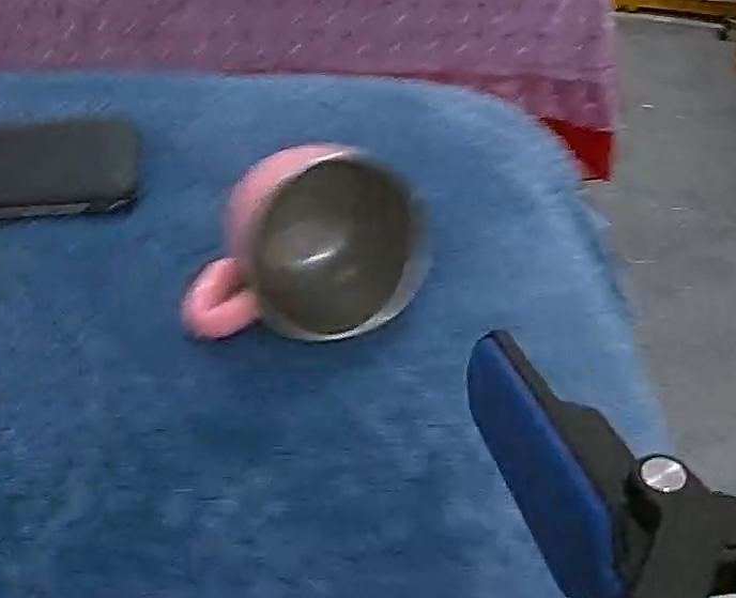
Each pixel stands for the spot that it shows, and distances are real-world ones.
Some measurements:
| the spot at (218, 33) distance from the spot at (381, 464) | 81.8 cm |
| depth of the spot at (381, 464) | 23.7 cm |
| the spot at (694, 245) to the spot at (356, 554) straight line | 118.8 cm |
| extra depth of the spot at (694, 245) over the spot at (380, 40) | 27.3 cm |
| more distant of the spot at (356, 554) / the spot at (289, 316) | the spot at (289, 316) |
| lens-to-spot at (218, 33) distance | 88.7 cm |
